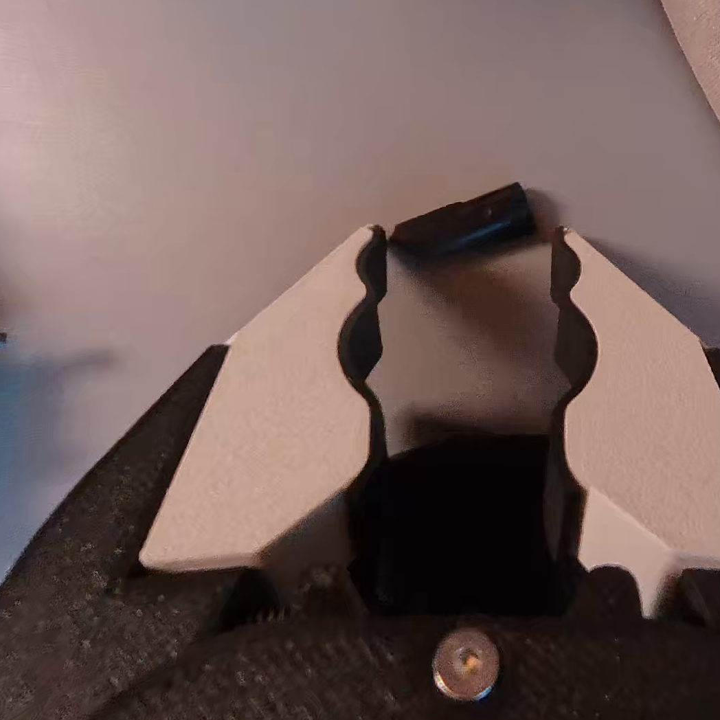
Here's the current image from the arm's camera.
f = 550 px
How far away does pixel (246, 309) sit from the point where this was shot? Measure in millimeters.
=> Pixel (246, 309) appears at a camera distance of 164 mm.
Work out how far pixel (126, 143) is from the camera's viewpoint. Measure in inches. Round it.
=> Pixel (126, 143) appears at a camera distance of 7 in.
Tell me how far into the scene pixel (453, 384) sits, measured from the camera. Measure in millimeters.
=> From the viewpoint of this photo, pixel (453, 384) is 156 mm away.
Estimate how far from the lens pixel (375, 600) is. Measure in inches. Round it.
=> The depth of pixel (375, 600) is 6 in.
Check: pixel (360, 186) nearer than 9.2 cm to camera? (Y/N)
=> N.
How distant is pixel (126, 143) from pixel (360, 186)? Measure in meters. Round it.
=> The straight-line distance between pixel (360, 186) and pixel (126, 143) is 0.07 m.
